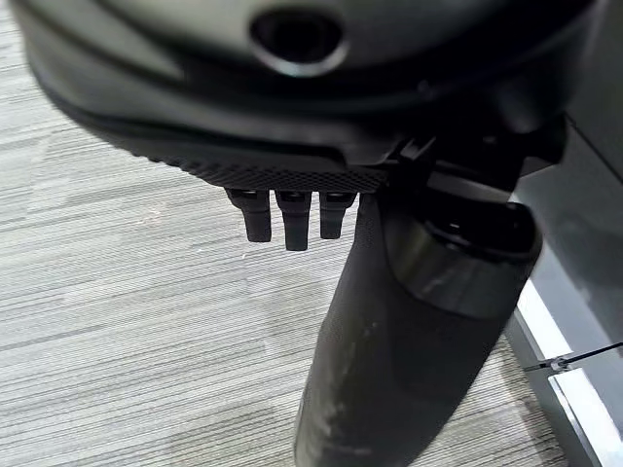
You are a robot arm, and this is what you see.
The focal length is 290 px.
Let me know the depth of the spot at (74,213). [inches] approx. 26.1 in
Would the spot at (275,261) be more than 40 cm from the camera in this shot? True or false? true
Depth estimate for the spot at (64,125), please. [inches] approx. 30.6 in
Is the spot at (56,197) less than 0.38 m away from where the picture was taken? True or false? false
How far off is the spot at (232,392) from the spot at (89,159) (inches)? approx. 25.9 in
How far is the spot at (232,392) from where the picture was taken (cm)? approx. 51.7 cm
